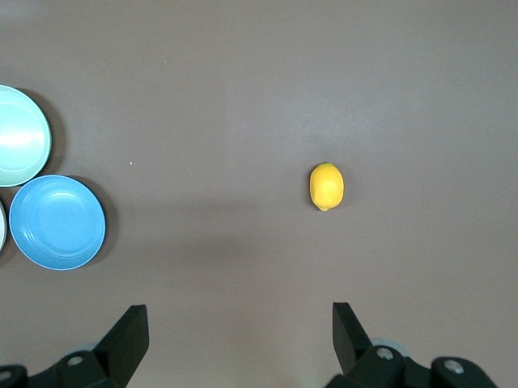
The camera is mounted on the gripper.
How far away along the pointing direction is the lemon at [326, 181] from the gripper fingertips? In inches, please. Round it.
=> 16 in
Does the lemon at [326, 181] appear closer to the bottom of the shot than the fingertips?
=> no
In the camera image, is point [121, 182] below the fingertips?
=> no
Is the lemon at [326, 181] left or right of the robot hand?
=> right
